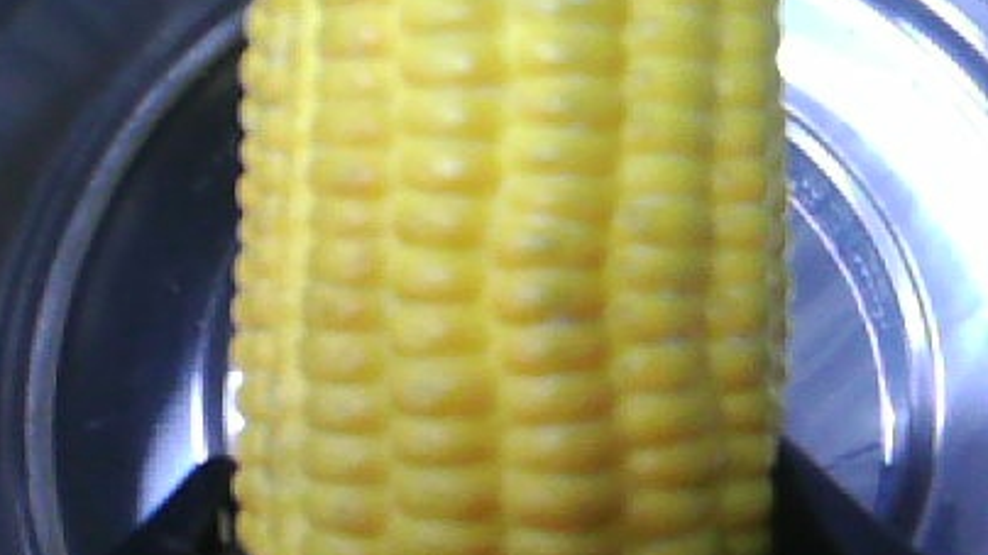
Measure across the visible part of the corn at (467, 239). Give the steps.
True size ≈ 4.3 cm
Edges: (243, 239), (781, 239)
Size in the image = 781 − 243 = 538 px
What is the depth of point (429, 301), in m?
0.085
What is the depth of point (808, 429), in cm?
20.7
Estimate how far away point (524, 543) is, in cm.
8.4
